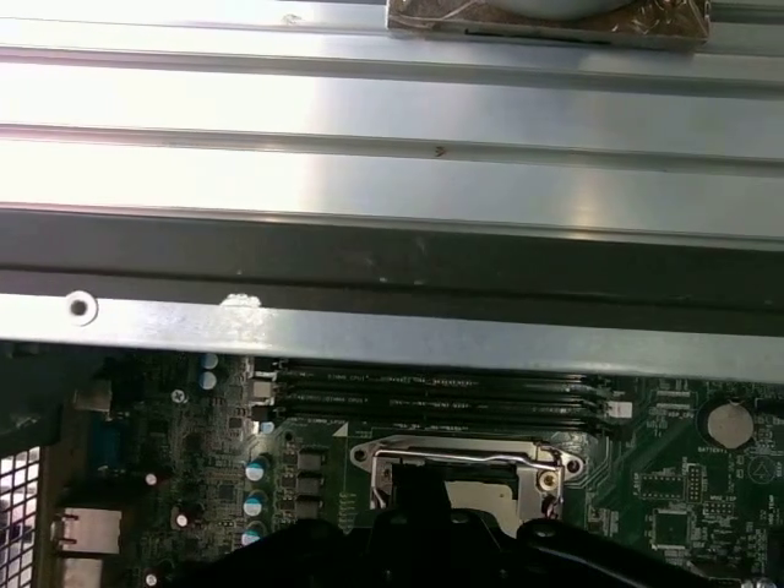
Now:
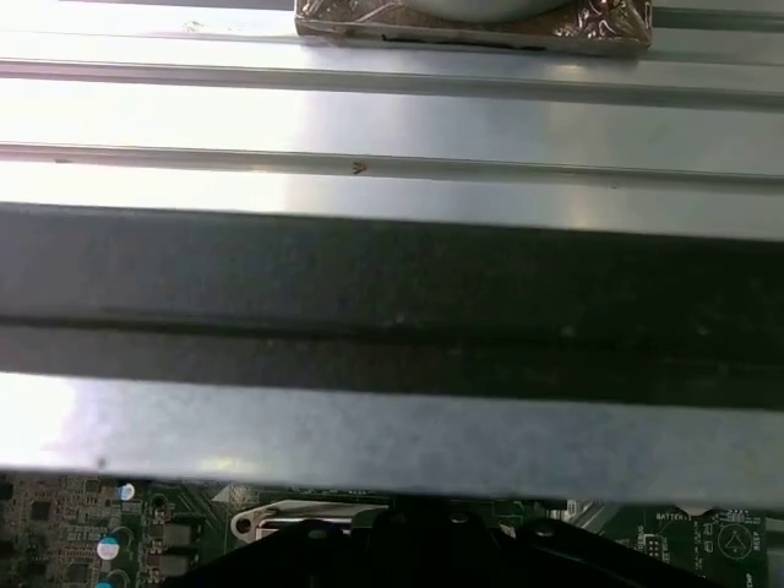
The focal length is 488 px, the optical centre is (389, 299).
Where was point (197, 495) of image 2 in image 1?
[321, 431]
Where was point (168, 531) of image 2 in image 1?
[300, 459]
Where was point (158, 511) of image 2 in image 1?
[289, 443]
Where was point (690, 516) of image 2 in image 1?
[726, 449]
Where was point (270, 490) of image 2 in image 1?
[380, 426]
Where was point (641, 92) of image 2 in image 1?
[695, 83]
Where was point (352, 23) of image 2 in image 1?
[439, 19]
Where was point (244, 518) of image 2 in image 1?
[360, 450]
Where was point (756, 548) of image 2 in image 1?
[778, 475]
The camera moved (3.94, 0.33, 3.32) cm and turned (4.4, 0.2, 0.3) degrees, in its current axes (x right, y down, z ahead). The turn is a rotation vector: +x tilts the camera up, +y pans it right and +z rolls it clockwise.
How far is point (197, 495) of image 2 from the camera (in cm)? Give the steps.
Match in image 1: (321, 431)
Lens distortion: small
Without the rotation = (321, 431) rotated by (-4.4, -0.2, -0.3) degrees = (318, 473)
Disparity in x = 318 - 197 = 121 px
Pixels from centre = 318 - 389 = -71 px
Depth = (focal length * move right - pixels from centre * move ahead) / disparity = (488 * 3.94 - (-71) * 3.32) / 121 = (1922.72 - (-235.72)) / 121 = 2158.44 / 121 = 17.8 cm
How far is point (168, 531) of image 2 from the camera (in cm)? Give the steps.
Match in image 1: (300, 459)
Lens distortion: small
Without the rotation = (300, 459) rotated by (-4.4, -0.2, -0.3) degrees = (297, 502)
Disparity in x = 297 - 168 = 129 px
Pixels from centre = 297 - 389 = -92 px
Depth = (focal length * move right - pixels from centre * move ahead) / disparity = (488 * 3.94 - (-92) * 3.32) / 129 = (1922.72 - (-305.44)) / 129 = 2228.16 / 129 = 17.3 cm
